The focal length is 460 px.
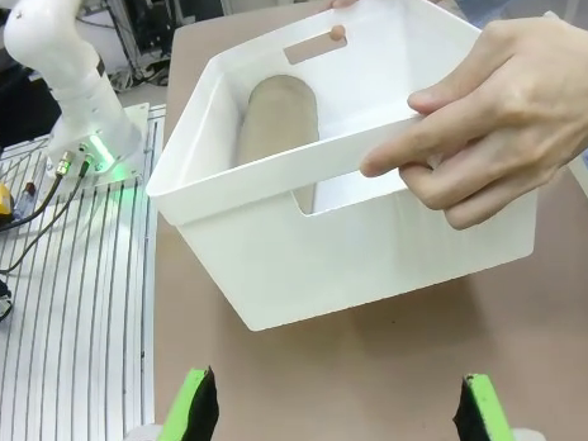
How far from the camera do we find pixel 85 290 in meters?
0.72

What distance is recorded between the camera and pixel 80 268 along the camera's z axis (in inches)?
29.45

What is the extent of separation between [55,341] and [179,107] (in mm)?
456

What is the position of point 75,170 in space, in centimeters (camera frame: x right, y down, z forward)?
(-44.2, -10.4, 83.5)

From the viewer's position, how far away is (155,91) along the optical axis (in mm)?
2418

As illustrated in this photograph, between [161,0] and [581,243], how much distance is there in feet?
10.09

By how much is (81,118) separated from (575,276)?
0.87 metres

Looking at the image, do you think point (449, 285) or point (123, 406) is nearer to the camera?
point (449, 285)

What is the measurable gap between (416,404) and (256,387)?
0.552ft

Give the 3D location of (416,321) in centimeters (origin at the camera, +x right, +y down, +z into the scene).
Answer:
(13.5, 11.1, 47.7)

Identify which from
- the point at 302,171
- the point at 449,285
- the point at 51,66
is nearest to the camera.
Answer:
the point at 302,171

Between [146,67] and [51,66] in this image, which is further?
[146,67]

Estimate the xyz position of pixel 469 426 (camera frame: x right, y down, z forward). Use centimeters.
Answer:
(5.3, 6.2, 11.9)

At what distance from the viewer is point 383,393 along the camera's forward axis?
1.419 feet

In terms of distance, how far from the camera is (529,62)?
7.02 inches

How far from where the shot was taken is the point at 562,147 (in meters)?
0.18

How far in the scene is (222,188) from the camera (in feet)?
0.92

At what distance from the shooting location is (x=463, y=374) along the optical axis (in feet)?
1.42

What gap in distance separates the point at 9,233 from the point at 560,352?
3.234 feet

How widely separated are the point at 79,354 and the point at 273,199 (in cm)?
54.0

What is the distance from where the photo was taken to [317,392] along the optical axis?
443 millimetres

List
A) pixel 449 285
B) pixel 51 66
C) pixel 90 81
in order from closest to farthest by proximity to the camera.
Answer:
1. pixel 449 285
2. pixel 51 66
3. pixel 90 81

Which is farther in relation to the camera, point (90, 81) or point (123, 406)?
point (90, 81)
